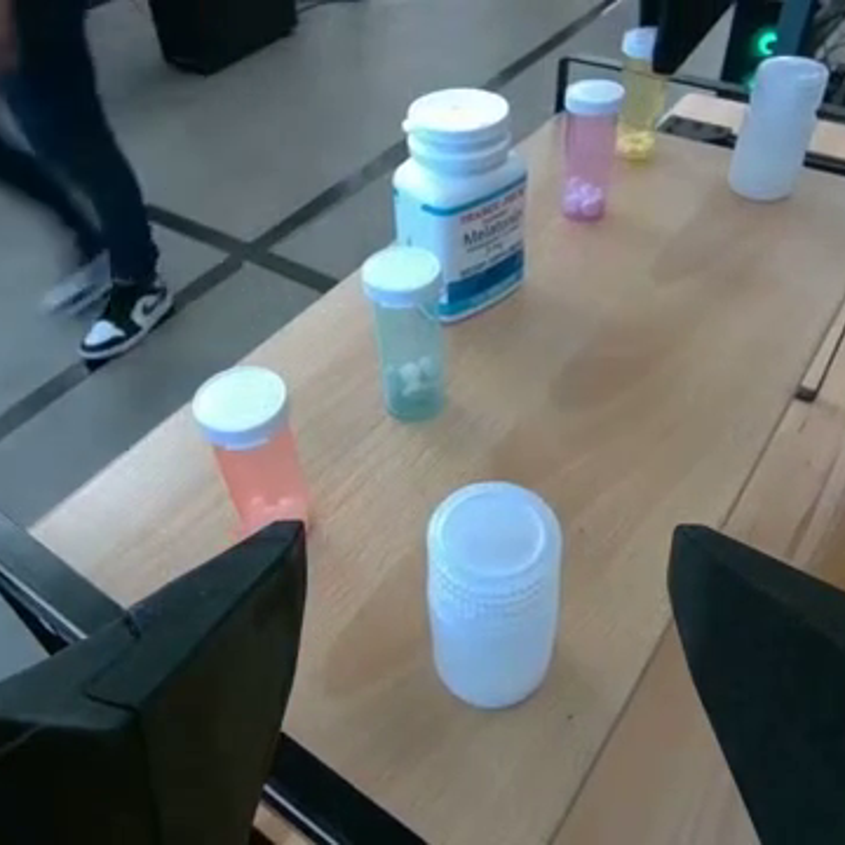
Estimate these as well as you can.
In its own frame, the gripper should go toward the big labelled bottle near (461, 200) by 0.1 centimeters left and 3.8 centimeters up.
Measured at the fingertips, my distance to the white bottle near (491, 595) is 6.8 centimeters.
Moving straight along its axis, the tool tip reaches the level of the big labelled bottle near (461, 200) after 20.8 centimeters.
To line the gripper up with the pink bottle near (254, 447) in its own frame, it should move 6.1 centimeters left and 2.3 centimeters down.
